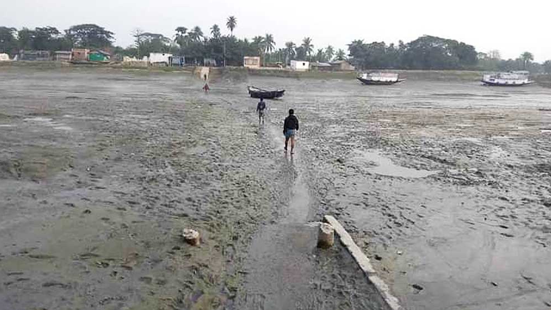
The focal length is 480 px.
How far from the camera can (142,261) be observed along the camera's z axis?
22.0ft

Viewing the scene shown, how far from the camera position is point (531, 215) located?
34.0 ft

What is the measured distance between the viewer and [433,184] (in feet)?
42.1

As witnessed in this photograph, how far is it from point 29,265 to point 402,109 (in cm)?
3442

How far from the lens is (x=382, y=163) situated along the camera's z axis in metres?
15.6

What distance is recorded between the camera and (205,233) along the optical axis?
811 cm

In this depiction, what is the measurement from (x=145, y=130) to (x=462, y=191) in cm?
1314

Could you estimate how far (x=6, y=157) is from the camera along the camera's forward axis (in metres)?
12.8

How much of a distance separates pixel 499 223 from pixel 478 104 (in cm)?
3998

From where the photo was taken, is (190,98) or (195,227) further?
(190,98)

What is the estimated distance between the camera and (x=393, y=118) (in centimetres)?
3036

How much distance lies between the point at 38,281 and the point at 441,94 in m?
63.4

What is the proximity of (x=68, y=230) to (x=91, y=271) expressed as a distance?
69.3 inches

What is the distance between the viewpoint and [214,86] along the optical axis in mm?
58195

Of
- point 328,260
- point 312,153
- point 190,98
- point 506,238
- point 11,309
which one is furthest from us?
point 190,98

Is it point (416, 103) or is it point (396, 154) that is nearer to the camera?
point (396, 154)

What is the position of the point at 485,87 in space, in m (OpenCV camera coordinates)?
(34.77, -11.18, 79.43)

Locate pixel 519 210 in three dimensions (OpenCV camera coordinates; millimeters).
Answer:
(5440, 1236, 10726)

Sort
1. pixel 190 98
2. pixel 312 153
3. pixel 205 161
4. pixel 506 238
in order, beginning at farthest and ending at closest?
pixel 190 98 → pixel 312 153 → pixel 205 161 → pixel 506 238

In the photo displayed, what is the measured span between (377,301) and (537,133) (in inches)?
871

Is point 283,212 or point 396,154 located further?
point 396,154

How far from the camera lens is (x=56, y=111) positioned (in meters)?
24.8

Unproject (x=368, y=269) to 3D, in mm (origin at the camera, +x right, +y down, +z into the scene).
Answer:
(1336, 1634, 6870)
